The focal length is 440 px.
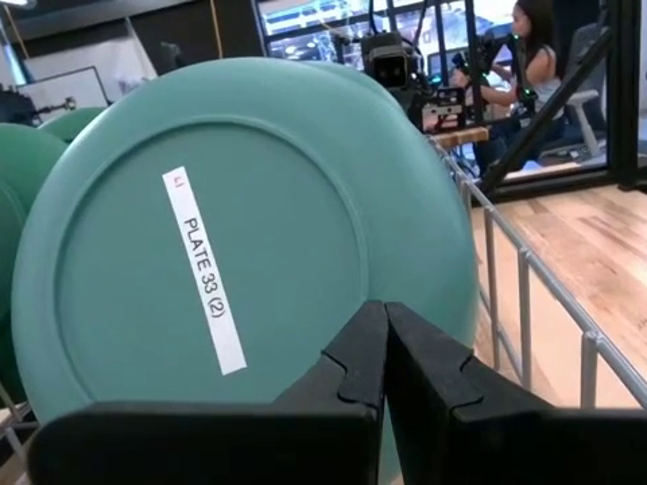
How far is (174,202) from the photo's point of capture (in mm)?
208

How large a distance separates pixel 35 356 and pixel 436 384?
0.217 m

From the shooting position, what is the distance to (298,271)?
0.192 metres

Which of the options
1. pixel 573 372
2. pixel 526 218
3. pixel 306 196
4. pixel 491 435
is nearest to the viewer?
pixel 491 435

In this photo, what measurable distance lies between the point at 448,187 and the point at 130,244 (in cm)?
15.4

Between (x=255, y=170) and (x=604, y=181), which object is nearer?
(x=255, y=170)

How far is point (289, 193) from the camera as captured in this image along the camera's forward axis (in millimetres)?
196

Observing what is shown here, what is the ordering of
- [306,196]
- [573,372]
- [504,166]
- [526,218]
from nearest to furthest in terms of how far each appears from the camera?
[306,196] < [573,372] < [526,218] < [504,166]

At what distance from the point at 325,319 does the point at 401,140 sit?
91mm

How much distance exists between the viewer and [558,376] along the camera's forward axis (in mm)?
335

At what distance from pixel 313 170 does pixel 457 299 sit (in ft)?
0.283

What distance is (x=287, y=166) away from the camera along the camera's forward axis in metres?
0.198

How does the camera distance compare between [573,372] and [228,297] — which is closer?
[228,297]

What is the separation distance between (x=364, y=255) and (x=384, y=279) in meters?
0.013

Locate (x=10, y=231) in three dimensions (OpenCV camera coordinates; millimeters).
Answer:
(-264, -10, 377)

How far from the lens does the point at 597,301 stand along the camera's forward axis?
395 millimetres

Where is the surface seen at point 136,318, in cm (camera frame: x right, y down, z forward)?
(-8.6, 3.5, 20.5)

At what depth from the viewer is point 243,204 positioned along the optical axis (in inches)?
7.90

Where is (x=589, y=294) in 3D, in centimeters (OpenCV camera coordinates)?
(25.9, 5.1, 41.0)

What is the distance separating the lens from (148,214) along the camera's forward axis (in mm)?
209

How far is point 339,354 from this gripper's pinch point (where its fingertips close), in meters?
0.038

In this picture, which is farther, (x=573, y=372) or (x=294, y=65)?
(x=573, y=372)

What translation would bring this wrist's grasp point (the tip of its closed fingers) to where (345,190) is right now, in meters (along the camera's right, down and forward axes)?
(-0.006, -0.043, 0.082)

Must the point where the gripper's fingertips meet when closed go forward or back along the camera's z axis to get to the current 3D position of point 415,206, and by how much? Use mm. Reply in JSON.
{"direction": "forward", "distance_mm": 84}

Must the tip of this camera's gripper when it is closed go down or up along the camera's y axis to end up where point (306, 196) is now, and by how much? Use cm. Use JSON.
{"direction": "up", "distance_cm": 4.1}

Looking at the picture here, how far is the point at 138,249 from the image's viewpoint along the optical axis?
0.209m

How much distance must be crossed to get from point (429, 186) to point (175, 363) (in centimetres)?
14.1
